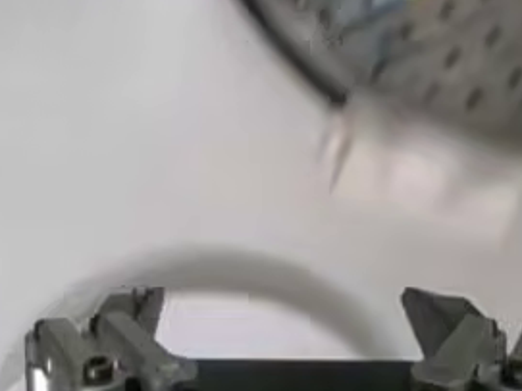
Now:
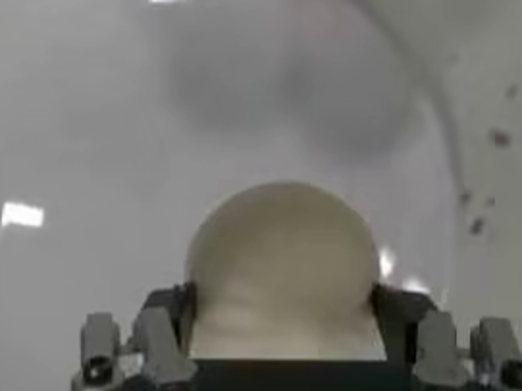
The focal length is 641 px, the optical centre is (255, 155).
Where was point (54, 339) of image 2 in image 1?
out of view
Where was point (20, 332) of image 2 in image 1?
out of view
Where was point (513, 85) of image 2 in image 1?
out of view
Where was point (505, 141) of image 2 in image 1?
out of view
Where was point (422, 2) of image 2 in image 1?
[404, 345]
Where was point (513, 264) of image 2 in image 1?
out of view
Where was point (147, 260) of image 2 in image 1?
out of view
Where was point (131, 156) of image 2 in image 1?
out of view
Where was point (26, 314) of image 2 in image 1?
out of view
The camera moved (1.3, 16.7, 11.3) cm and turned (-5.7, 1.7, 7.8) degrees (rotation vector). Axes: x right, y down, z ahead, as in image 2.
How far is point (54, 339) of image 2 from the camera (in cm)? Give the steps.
Match in image 1: out of view, so can't triangulate
Depth ~ 34.9 cm
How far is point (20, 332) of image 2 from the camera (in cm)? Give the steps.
Match in image 1: out of view, so can't triangulate
Depth ~ 34.5 cm
